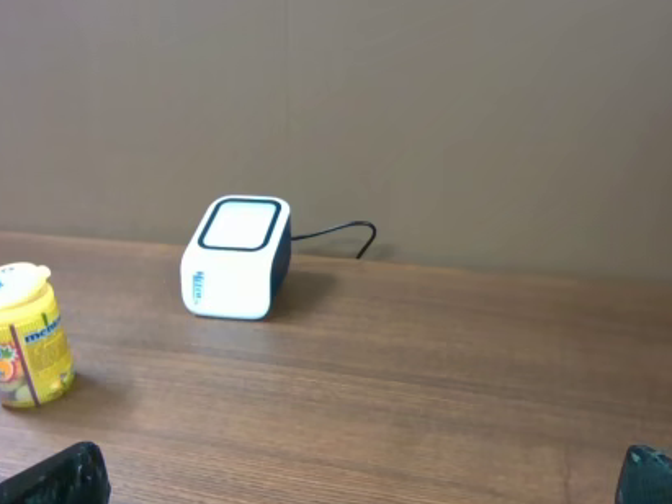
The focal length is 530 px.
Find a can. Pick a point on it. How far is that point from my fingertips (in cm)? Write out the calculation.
Where the fingertips would meet: pixel (361, 469), depth ≈ 9.5 cm
Can: pixel (10, 308), depth ≈ 36.2 cm
Forward = object depth − fingertip depth = 36.2 − 9.5 = 26.7 cm
Right of the fingertips ≈ -24.2 cm
Down from the fingertips ≈ -1.1 cm
Straight-line distance = √(forward² + right² + down²) = √(26.7² + (-24.2)² + (-1.1)²) = 36.1 cm
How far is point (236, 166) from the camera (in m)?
0.650
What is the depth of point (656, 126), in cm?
54.2
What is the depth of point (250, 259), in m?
0.505
